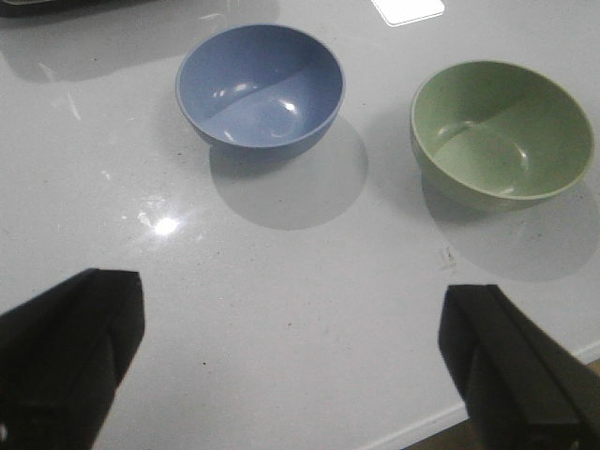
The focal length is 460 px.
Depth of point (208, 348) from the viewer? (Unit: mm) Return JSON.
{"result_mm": 317}
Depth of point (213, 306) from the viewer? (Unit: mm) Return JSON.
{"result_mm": 331}
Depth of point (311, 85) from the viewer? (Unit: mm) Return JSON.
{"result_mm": 409}
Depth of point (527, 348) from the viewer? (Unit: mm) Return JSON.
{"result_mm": 83}
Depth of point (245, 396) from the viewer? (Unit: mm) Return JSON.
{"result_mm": 302}
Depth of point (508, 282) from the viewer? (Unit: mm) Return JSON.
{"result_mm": 344}
